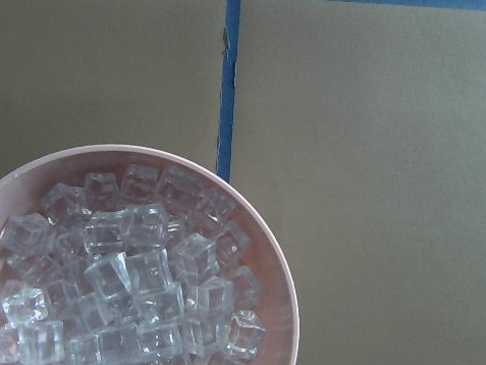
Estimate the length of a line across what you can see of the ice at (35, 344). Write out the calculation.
Real size ≈ 2.7 cm
Edge pixels: (18, 346), (62, 342)
Size in pixels = sqrt((62 - 18)^2 + (346 - 342)^2) = 44 px
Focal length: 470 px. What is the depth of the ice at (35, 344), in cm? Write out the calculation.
Distance = focal length * real size / size in pixels = 470 * 2.7 / 44 = 28.8 cm
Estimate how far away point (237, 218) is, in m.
0.283
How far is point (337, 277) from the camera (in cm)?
35.7
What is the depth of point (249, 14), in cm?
34.2
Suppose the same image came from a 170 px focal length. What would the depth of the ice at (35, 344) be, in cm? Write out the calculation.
Distance = focal length * real size / size in pixels = 170 * 2.7 / 44 = 10.4 cm
